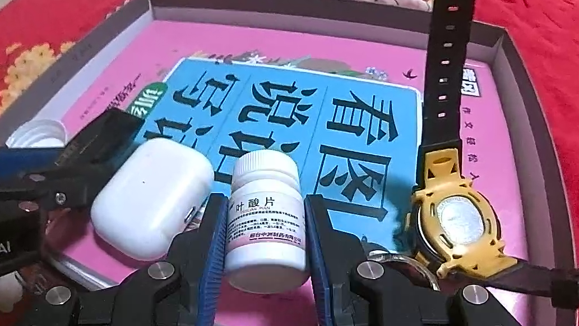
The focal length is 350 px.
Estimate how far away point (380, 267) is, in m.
0.077
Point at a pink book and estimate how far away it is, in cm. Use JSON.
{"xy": [489, 134], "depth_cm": 17.2}
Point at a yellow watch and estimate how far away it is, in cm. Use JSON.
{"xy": [458, 224], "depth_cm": 12.0}
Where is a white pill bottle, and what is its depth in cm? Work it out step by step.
Position in the image: (267, 224)
Opposite edges: (227, 222), (305, 222)
Apparent size = 305 - 227 = 78 px
True size ~ 2.4 cm
Distance = focal length * true size / apparent size = 350 * 2.4 / 78 = 10.8 cm
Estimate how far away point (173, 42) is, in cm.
26.6
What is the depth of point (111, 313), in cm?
6.5
